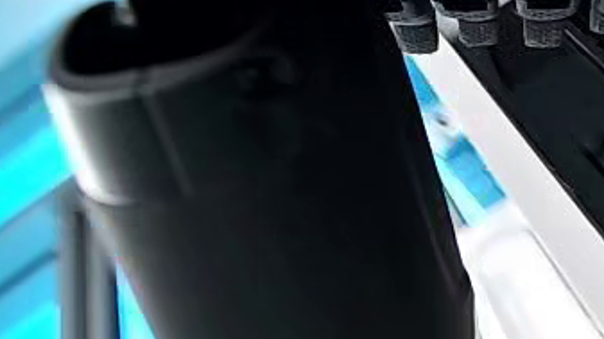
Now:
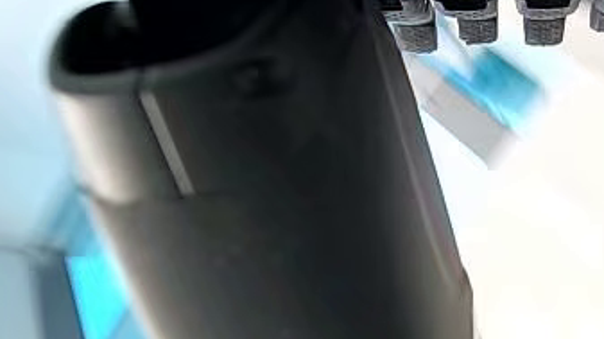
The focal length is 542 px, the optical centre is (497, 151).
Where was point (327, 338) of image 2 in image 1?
on the gripper
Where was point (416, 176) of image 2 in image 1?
on the gripper
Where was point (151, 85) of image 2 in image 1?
on the gripper
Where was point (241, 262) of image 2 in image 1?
on the gripper
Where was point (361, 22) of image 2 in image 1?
on the gripper
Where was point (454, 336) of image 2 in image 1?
on the gripper
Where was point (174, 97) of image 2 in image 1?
on the gripper
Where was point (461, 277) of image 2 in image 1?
on the gripper
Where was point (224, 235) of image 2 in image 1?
on the gripper
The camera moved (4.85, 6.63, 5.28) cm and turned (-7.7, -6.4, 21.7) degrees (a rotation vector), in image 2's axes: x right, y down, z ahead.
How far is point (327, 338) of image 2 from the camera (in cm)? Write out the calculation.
Same point in image 1: it moves with the camera, so can't triangulate
Depth ≈ 6.1 cm
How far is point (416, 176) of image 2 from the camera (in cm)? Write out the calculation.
Same point in image 1: it moves with the camera, so can't triangulate
Depth ≈ 6.6 cm
